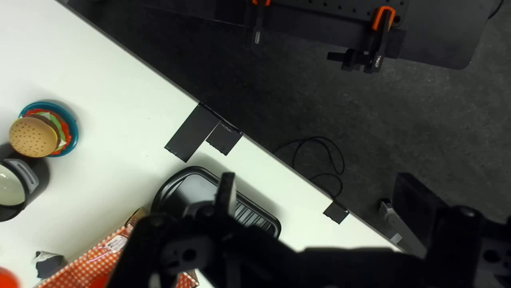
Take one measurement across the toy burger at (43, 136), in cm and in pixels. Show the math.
Real size ≈ 9.4 cm
Endpoints: (43, 102), (43, 156)
Size in the image = 156 - 102 = 54 px
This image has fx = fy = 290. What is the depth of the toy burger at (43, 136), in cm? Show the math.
Distance = focal length * real size / size in the image = 290 * 9.4 / 54 = 50.5 cm
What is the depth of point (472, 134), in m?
1.486
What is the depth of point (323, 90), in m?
1.385
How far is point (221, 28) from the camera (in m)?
1.265
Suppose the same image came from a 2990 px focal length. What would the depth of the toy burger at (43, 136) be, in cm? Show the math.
Distance = focal length * real size / size in the image = 2990 * 9.4 / 54 = 520.5 cm
